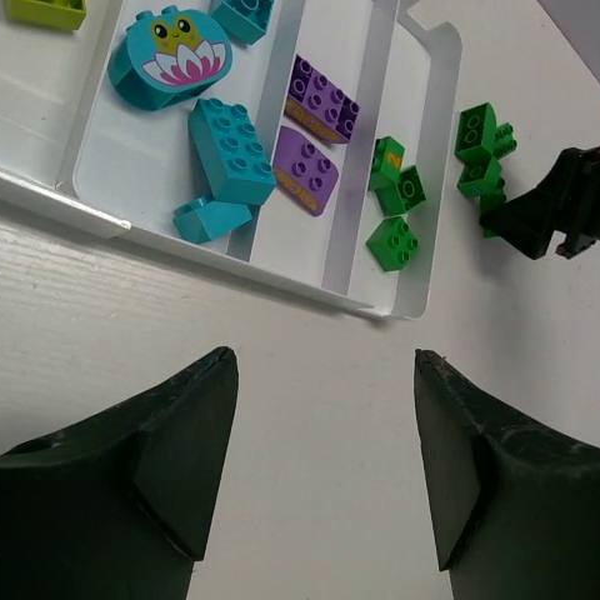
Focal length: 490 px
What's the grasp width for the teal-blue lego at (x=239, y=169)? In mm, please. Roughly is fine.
35 millimetres

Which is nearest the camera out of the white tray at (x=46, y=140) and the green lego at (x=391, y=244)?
the white tray

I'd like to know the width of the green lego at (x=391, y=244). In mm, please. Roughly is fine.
35 millimetres

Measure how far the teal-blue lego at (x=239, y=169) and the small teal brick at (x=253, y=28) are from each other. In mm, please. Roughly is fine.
109 millimetres

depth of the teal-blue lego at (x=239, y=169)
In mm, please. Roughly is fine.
265 millimetres

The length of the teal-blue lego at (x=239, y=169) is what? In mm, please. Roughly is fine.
65 millimetres

